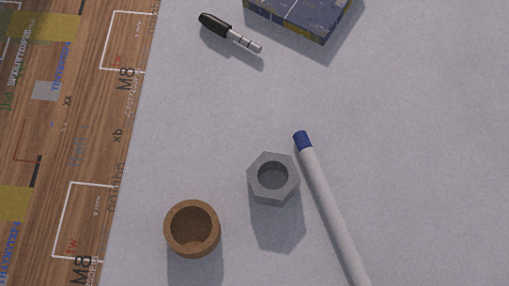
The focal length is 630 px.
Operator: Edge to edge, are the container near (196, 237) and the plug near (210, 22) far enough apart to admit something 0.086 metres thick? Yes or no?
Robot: Yes
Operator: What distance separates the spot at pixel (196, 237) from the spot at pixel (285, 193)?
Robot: 0.065 metres
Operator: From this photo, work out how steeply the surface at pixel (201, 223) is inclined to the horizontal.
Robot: 0 degrees
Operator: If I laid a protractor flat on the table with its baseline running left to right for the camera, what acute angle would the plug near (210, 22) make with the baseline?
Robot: 34 degrees
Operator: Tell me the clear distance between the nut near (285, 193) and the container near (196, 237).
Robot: 0.027 metres
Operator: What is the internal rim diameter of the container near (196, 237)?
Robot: 0.027 metres
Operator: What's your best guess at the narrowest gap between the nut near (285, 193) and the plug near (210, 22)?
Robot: 0.083 metres
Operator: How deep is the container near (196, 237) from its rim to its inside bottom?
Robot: 0.011 metres
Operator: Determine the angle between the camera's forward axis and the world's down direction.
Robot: 23 degrees
